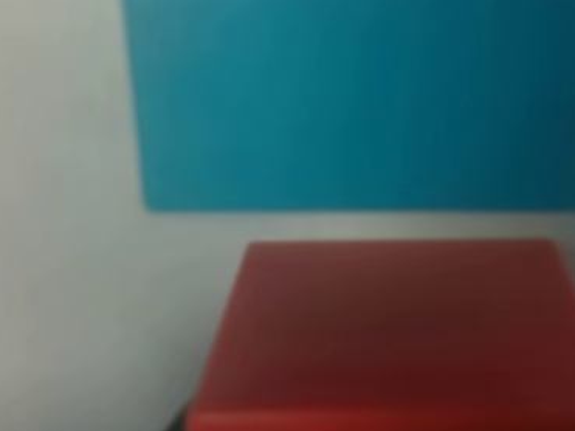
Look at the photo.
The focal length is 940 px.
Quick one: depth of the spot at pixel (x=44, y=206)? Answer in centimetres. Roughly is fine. Around 13cm
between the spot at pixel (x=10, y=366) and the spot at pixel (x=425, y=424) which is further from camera The spot at pixel (x=10, y=366)
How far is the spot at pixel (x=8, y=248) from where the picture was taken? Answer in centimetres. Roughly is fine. Around 14cm
